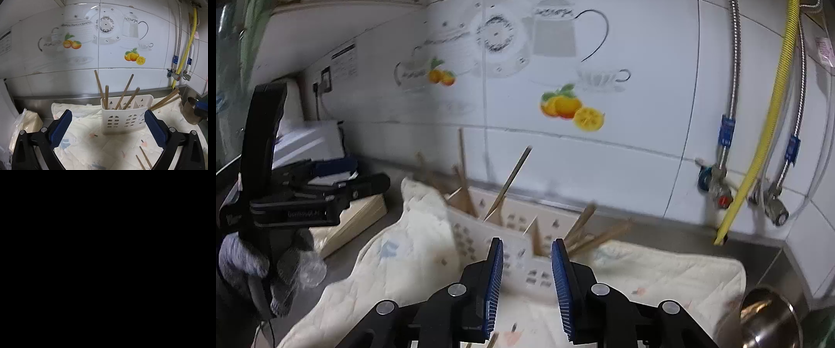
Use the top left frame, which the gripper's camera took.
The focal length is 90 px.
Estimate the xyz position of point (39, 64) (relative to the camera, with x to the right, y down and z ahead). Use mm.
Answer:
(-252, -79, 282)

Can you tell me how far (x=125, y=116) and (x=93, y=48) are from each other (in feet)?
0.824

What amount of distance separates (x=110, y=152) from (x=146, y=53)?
0.409 metres

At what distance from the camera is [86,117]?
367mm

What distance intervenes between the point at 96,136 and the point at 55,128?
11.23 inches

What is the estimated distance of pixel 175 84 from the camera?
0.448m

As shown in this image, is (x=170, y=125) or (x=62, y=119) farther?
(x=170, y=125)

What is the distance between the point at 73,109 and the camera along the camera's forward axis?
1.107 ft

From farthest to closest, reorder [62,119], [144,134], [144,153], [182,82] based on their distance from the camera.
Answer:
[182,82]
[144,134]
[144,153]
[62,119]

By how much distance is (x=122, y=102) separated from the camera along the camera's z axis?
0.318 meters

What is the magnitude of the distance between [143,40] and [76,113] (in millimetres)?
402

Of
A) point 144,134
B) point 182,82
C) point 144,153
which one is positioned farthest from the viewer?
point 182,82

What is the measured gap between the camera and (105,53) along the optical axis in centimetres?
31.0

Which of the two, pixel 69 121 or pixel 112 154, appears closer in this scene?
pixel 69 121

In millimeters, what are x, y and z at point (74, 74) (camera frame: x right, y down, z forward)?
(-114, -40, 328)

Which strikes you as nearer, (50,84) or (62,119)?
(62,119)

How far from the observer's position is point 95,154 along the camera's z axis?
0.242m

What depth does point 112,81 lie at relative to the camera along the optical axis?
14.51 inches

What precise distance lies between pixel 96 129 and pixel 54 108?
189 millimetres

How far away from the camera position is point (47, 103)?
333 mm

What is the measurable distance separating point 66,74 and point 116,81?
0.201 m

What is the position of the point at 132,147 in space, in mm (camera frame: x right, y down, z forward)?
(103, 231, 260)

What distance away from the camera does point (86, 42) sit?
11.08 inches
